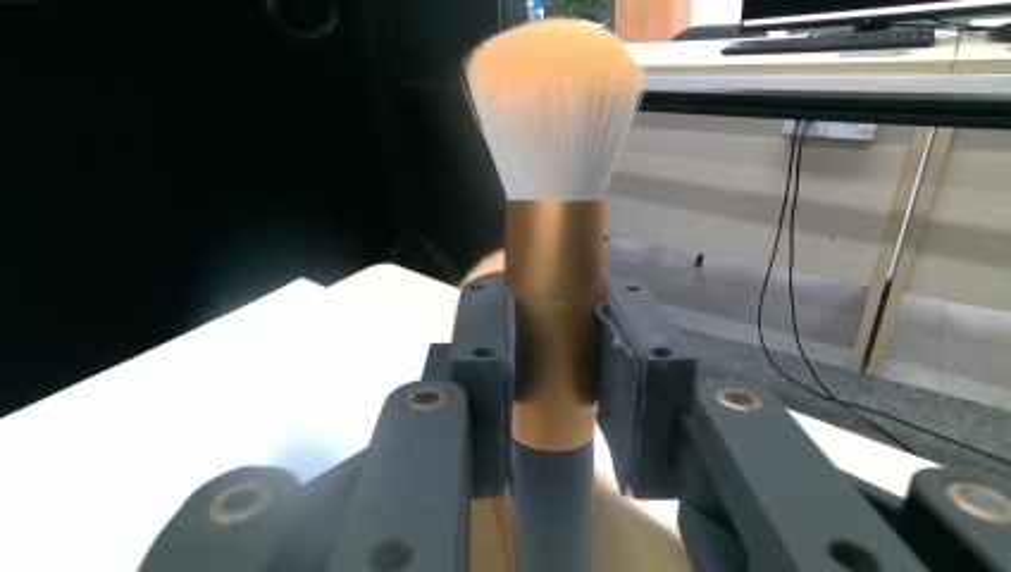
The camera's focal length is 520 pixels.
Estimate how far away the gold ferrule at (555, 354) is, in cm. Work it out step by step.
Real span ≈ 4.4 cm
Edge pixels: (555, 201), (555, 449)
Apparent span = 449 - 201 = 248 px
Depth = focal length * real span / apparent span = 520 * 4.4 / 248 = 9.2 cm
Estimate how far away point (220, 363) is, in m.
0.43
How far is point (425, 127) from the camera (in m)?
1.38
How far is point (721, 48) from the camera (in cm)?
132.7
